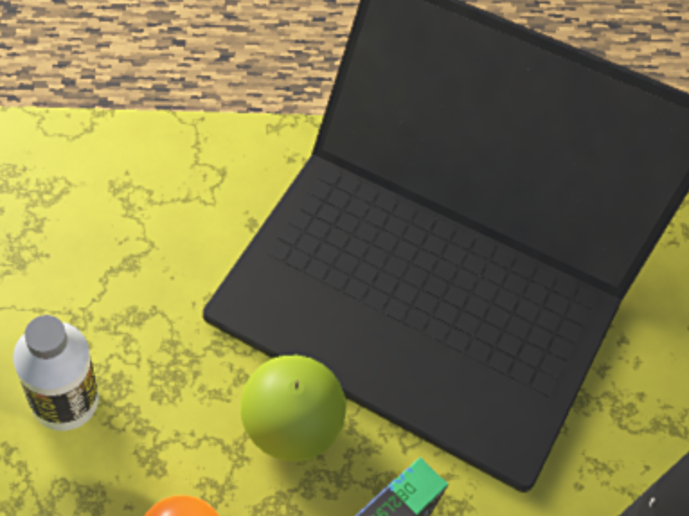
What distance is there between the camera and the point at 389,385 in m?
0.855

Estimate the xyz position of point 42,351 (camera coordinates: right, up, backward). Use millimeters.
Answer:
(-216, -67, -722)

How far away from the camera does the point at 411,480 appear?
0.756 metres

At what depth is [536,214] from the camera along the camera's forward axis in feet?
3.002

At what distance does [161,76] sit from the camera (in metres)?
1.890

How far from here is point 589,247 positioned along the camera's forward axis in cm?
91.1

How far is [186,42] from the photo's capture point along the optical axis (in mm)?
1940

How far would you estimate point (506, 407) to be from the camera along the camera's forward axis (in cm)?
85.7

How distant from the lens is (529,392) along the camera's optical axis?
0.866 metres

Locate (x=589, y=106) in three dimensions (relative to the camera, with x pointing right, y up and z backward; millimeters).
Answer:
(190, 118, -854)

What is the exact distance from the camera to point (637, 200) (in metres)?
0.876

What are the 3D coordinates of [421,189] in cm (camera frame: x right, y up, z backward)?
(6.8, 6.1, -94.6)
